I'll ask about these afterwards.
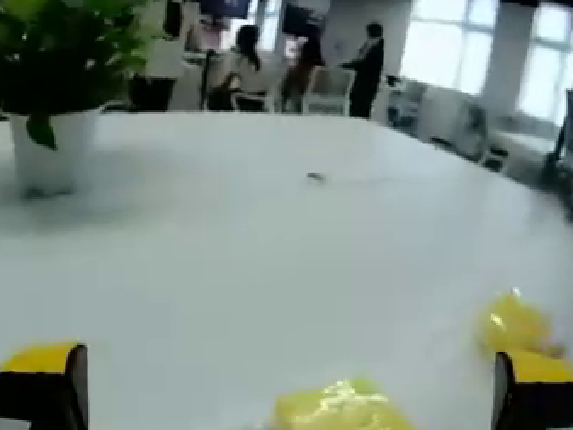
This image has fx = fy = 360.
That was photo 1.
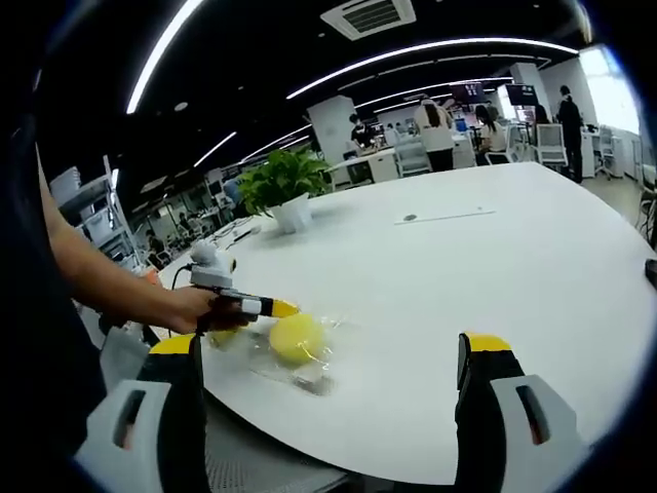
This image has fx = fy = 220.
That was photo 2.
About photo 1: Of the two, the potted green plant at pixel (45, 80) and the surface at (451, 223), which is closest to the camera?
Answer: potted green plant at pixel (45, 80)
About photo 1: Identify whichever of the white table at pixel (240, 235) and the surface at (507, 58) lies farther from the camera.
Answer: surface at (507, 58)
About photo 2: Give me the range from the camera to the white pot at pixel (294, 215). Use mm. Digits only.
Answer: 812
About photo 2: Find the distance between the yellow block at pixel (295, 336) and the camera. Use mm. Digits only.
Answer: 277
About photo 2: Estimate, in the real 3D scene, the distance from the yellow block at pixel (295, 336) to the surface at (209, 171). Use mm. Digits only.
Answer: 6494
